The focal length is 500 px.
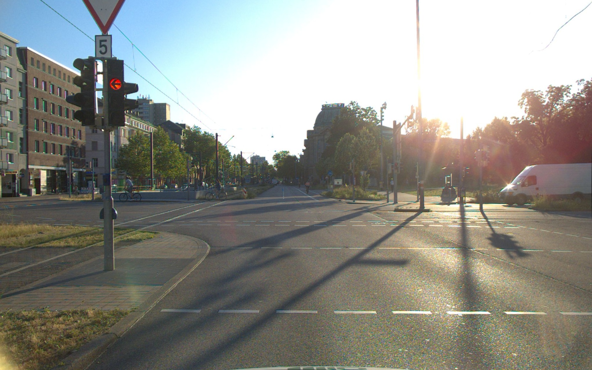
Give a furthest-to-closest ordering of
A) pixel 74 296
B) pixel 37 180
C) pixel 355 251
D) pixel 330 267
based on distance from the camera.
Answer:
pixel 37 180, pixel 355 251, pixel 330 267, pixel 74 296

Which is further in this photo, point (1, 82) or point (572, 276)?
point (1, 82)

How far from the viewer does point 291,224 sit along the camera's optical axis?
18.4 m

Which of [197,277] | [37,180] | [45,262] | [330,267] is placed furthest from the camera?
[37,180]

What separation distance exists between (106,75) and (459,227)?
12989 mm

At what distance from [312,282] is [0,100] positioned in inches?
2758

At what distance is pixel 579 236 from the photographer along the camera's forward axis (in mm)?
15292

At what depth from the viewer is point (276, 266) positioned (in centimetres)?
925

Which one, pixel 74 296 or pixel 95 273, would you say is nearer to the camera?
pixel 74 296

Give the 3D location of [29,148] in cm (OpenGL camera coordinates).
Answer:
(-3990, 466, -7316)

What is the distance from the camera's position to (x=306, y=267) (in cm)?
918

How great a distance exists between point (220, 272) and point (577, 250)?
8831 millimetres

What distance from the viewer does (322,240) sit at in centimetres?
1349

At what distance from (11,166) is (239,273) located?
71.5 m

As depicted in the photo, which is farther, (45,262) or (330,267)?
(45,262)

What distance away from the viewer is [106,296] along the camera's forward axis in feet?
21.8

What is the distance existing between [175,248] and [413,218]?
12.1 m

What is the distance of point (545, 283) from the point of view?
7795mm

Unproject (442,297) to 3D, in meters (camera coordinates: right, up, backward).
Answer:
(1.90, -1.46, -6.64)

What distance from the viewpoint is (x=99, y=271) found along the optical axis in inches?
340

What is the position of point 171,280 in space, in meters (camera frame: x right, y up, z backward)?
(-2.02, -1.46, -7.78)

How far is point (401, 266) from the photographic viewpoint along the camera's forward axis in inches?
367

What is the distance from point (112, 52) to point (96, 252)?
15.4 ft
